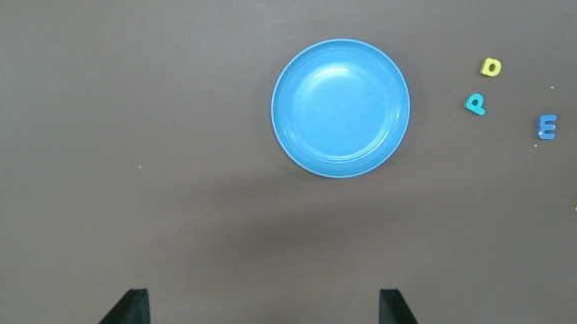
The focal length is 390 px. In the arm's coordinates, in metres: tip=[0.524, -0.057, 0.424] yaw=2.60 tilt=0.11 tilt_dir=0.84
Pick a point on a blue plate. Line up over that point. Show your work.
Blue plate: at (341, 98)
Where the gripper would land: (288, 136)
Error right in the image: about 0.077 m
Error up in the image: about 0.054 m
Image right, in the arm's axes = (cos(yaw), sin(yaw)) = (cos(2.60), sin(2.60)) = (-0.857, 0.516)
Image up, in the arm's axes = (-sin(yaw), cos(yaw)) = (-0.516, -0.857)
Move = error right * image right + error up * image up = 0.077 * (-0.857, 0.516) + 0.054 * (-0.516, -0.857) = (-0.094, -0.007) m
New position = tip + move = (0.524, -0.057) + (-0.094, -0.007) = (0.430, -0.064) m
Length of the move = sqrt((-0.094)^2 + (-0.007)^2) = 0.094 m
Already lined up (within 0.02 m)? 0.094 >= 0.02, so no
